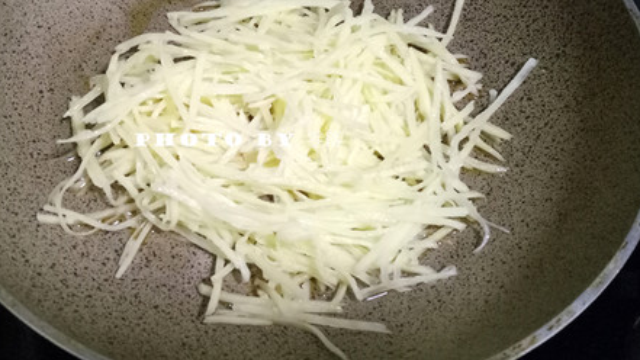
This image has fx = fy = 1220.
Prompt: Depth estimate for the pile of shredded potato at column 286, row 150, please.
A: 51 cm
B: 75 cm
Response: A: 51 cm

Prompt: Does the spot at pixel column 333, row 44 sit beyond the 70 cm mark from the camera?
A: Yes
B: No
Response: B: No

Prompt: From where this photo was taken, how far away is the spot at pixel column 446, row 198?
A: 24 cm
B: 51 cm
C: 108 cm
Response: B: 51 cm

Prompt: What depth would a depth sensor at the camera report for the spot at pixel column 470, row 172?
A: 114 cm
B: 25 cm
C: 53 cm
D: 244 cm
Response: C: 53 cm

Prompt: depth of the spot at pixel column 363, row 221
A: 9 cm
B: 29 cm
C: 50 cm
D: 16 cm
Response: C: 50 cm

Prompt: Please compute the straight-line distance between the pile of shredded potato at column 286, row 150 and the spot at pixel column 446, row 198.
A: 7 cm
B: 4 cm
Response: A: 7 cm

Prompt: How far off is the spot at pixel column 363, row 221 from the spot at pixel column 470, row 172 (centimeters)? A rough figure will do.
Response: 6 cm.

